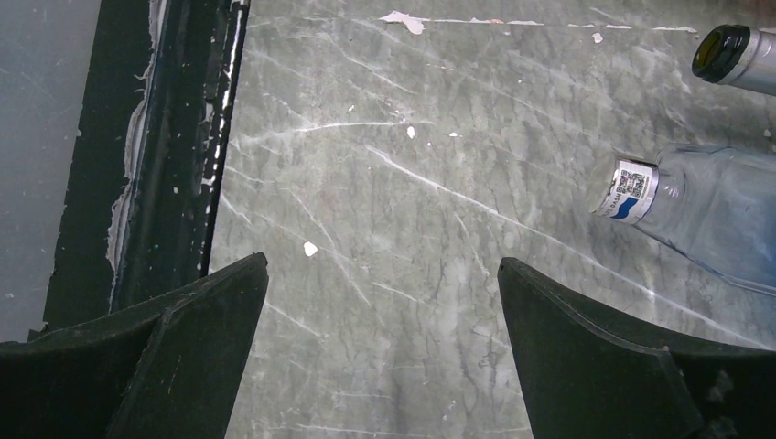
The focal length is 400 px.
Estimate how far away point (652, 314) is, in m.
0.25
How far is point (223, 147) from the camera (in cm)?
29.0
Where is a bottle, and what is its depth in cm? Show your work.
Position in the image: (696, 200)
Edge pixels: (679, 252), (701, 146)
Size in the image = √((701 - 679)² + (252 - 146)²) = 108 px
Actual size ≈ 5.3 cm
Depth = focal length × actual size / size in the image = 400 × 5.3 / 108 = 19.6 cm
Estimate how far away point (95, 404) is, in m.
0.07
